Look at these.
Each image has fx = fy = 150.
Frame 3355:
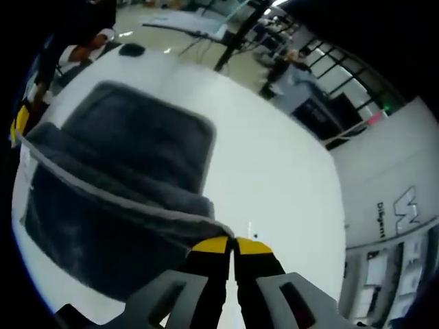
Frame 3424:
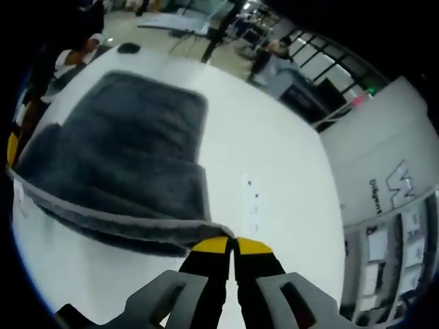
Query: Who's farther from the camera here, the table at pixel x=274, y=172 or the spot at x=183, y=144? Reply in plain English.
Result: Measured from the camera, the farther of the table at pixel x=274, y=172 and the spot at x=183, y=144 is the table at pixel x=274, y=172.
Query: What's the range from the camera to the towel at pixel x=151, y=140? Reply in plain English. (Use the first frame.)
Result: Relative to the camera, the towel at pixel x=151, y=140 sits at a depth of 8.6 inches.
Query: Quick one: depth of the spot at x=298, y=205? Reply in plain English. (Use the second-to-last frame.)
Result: In camera coordinates, the spot at x=298, y=205 has a depth of 14.1 inches.
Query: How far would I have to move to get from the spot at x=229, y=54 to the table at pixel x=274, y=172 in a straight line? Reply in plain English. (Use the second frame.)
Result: The Euclidean distance from the spot at x=229, y=54 to the table at pixel x=274, y=172 measures 142.0 inches.
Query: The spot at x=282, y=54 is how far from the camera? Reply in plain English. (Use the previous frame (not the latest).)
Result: From the look of it, the spot at x=282, y=54 is 89.1 inches from the camera.
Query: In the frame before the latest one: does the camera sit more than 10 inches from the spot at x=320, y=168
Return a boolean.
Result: true
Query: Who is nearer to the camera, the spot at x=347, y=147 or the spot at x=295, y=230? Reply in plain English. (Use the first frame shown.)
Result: Between the spot at x=347, y=147 and the spot at x=295, y=230, the one more in the foreground is the spot at x=295, y=230.
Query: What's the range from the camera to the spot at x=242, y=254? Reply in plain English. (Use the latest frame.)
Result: The spot at x=242, y=254 appears at a camera distance of 3.1 inches.
